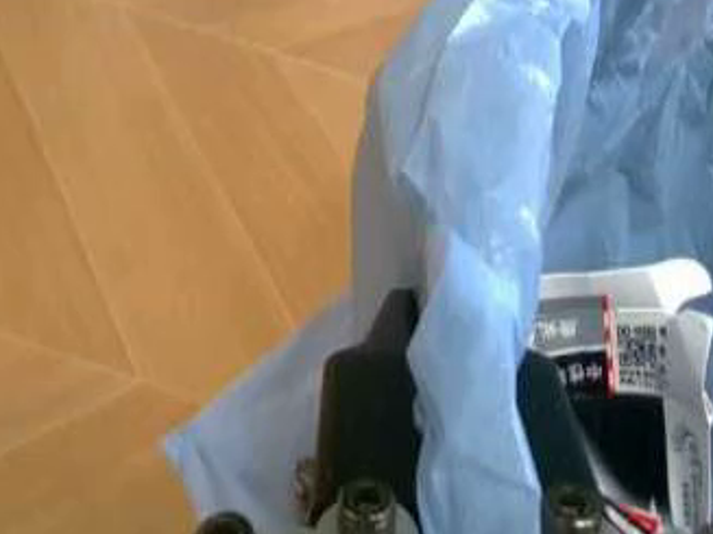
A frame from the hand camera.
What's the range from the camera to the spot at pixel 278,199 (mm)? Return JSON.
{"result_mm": 739}
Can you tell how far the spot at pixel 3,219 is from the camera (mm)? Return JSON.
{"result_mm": 676}
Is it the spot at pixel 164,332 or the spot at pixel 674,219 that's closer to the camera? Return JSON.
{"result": "spot at pixel 674,219"}
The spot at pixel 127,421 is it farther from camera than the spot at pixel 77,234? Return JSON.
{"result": false}
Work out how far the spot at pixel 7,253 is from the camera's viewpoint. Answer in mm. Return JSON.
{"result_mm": 655}
